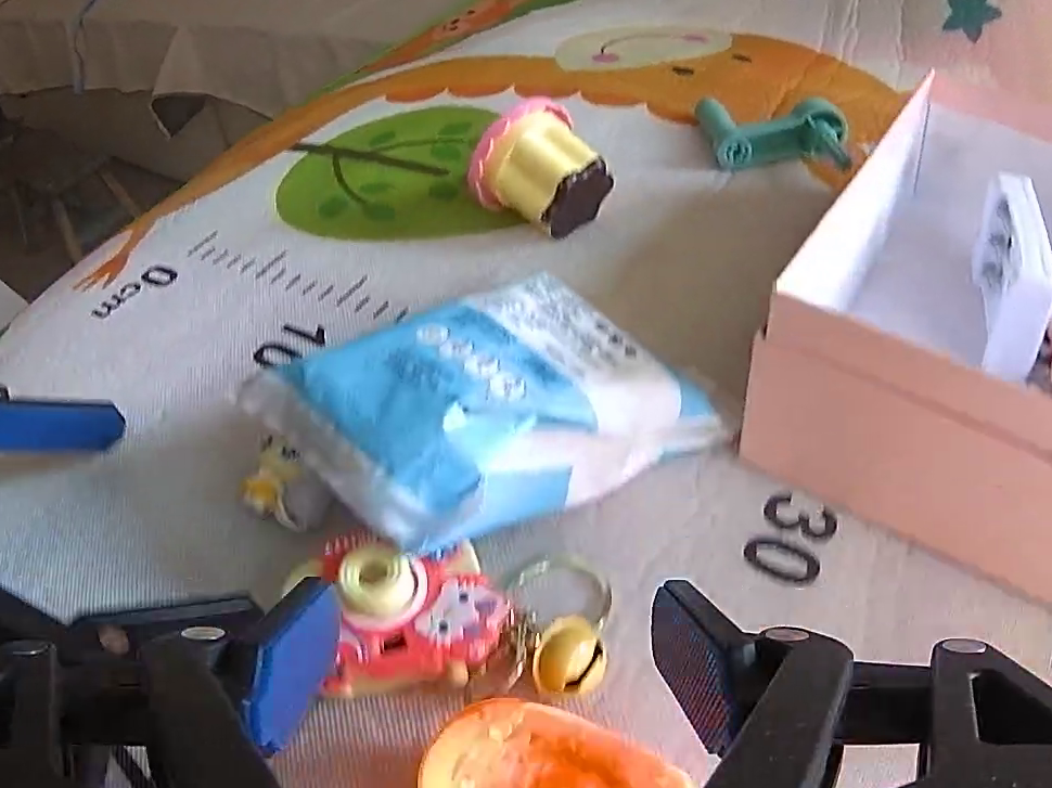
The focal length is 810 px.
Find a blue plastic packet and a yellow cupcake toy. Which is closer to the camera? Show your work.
Blue plastic packet: pixel (483, 398), depth ≈ 21.3 cm
Yellow cupcake toy: pixel (537, 181), depth ≈ 32.4 cm
Comparison: 21.3 < 32.4
Closer to the camera: blue plastic packet
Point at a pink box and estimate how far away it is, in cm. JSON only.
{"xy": [1025, 474], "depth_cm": 17.3}
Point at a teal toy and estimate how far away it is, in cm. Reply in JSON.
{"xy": [775, 132], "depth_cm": 36.1}
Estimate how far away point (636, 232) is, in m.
0.343
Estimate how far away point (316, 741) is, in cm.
19.8
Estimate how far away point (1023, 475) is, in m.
0.174
